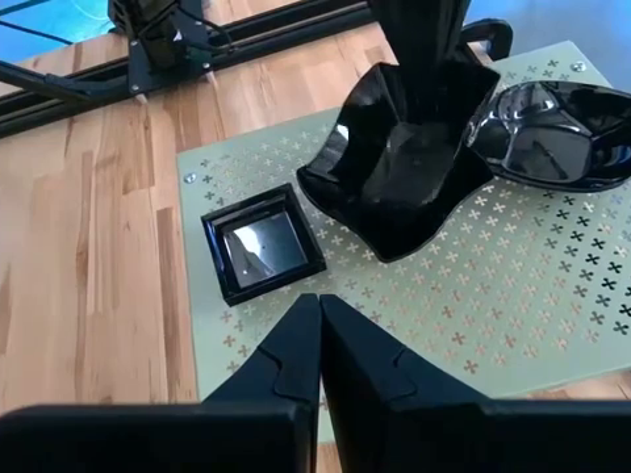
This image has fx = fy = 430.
Give me the direct distance from the rounded black plate @ (556, 129) to the small square black plate @ (263, 246).
A) 0.122m
B) 0.198m

B

How far off is the wavy-edged black plate @ (396, 171) from pixel (559, 132)?
A) 0.059m
B) 0.105m
C) 0.033m

B

Give the depth of the small square black plate @ (263, 246) relative to the camera.
A) 0.161m
B) 0.745m
C) 0.447m
D) 0.268m

D

The wavy-edged black plate @ (396, 171) is how far from the camera?
A) 0.271m
B) 0.132m
C) 0.064m

A

Tell me the distance from the viewpoint to the rounded black plate @ (556, 129).
A) 0.478m
B) 0.822m
C) 0.278m

C

How far back from the lens is pixel (485, 49)?
A) 0.121m
B) 1.191m
C) 0.555m
D) 0.259m

C

